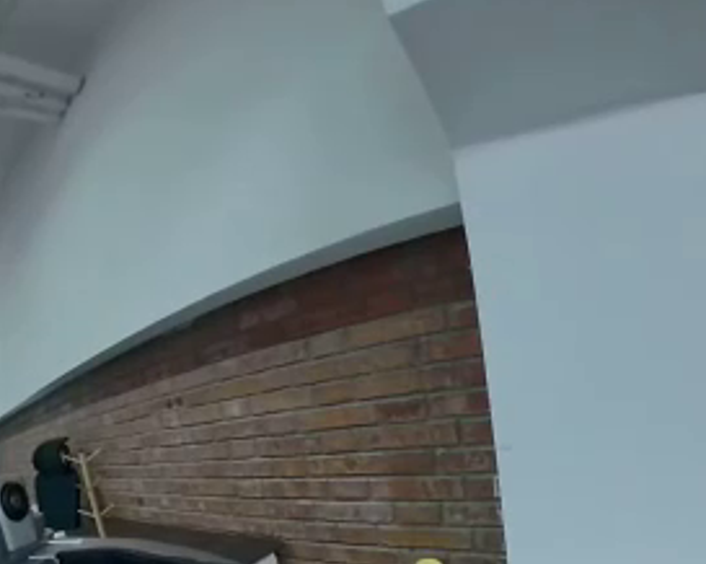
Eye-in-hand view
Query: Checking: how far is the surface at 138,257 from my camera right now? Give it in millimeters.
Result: Roughly 1178 millimeters.
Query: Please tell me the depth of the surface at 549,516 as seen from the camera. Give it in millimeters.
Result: Roughly 414 millimeters.
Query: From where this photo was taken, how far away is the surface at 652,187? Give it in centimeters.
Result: Roughly 42.9 centimeters.
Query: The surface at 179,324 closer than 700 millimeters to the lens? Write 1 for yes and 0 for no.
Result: 0
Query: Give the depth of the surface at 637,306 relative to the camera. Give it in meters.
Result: Roughly 0.412 meters.
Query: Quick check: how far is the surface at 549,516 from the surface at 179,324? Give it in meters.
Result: Roughly 1.109 meters.
